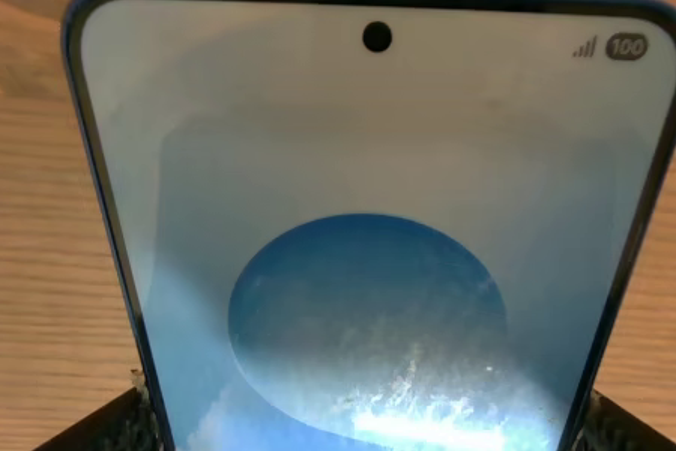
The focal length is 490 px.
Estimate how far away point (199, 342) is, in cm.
7.8
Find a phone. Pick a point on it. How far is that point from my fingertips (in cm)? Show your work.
Where the fingertips would meet: at (365, 416), depth ≈ 9.5 cm
Phone: at (382, 151), depth ≈ 6.4 cm
Ahead = object depth - fingertip depth = 6.4 - 9.5 = -3.1 cm
Right of the fingertips ≈ 0.2 cm
Down from the fingertips ≈ -4.6 cm
Distance = sqrt(ahead^2 + right^2 + down^2) = sqrt((-3.1)^2 + 0.2^2 + (-4.6)^2) = 5.6 cm
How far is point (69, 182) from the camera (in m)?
0.119
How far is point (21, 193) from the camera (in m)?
0.119
